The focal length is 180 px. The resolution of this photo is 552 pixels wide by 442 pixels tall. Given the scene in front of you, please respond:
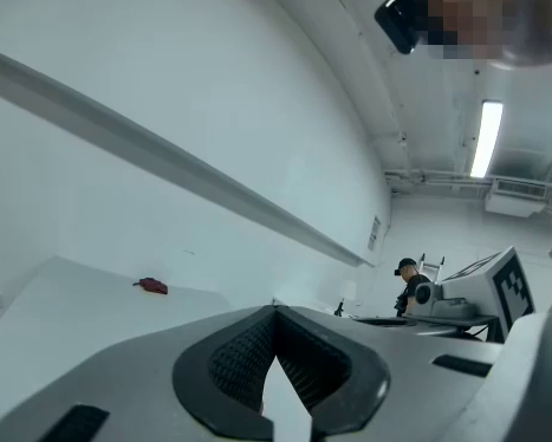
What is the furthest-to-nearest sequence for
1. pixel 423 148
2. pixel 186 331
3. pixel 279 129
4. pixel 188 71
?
1. pixel 423 148
2. pixel 279 129
3. pixel 188 71
4. pixel 186 331

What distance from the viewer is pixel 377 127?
1.891m

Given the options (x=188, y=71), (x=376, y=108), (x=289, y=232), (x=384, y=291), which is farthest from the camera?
(x=384, y=291)

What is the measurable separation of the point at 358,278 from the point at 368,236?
2.289 feet

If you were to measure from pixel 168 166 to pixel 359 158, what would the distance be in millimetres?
1955

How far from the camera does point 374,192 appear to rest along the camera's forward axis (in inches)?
93.69

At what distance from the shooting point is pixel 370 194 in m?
2.279

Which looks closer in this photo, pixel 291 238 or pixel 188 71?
pixel 188 71

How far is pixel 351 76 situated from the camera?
54.33 inches

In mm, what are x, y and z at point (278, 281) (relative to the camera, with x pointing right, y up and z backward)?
(21, -489, -1387)

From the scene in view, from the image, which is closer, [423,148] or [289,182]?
[289,182]

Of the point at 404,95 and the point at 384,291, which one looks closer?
the point at 404,95

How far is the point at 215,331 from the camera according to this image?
0.074m

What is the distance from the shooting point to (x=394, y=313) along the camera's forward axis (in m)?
2.529

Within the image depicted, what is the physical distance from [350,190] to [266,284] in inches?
50.09

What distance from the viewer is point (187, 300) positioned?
2.512 ft

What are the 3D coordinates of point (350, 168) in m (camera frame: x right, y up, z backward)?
(0.781, 0.551, -1.762)

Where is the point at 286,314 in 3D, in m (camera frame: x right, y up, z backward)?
(0.006, -0.054, -0.095)

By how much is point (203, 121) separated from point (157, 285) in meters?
0.790

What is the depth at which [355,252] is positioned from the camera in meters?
2.080

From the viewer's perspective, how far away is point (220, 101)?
735mm

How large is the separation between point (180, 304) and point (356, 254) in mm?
2040

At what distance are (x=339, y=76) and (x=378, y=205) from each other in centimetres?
194.1
